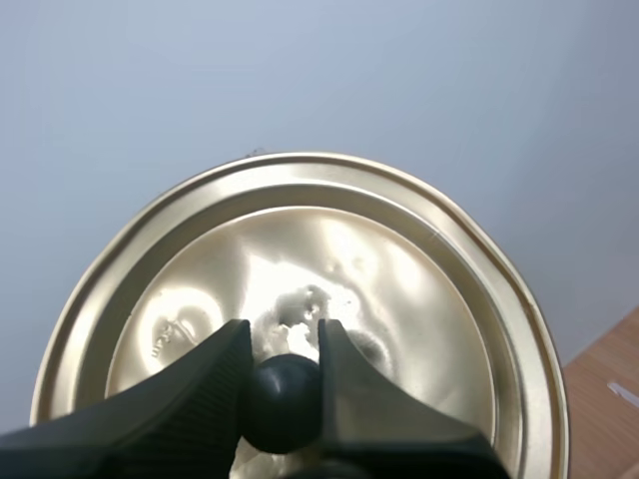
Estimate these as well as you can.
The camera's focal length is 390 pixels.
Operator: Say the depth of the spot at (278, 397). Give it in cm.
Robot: About 11.1 cm.
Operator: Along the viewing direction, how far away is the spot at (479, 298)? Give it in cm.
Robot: About 14.0 cm.
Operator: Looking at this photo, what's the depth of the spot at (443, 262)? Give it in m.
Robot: About 0.147 m.
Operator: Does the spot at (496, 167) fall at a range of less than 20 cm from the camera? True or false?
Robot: False.
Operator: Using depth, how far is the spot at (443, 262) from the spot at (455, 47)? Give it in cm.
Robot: About 30.4 cm.
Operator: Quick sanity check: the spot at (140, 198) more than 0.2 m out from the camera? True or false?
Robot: True.
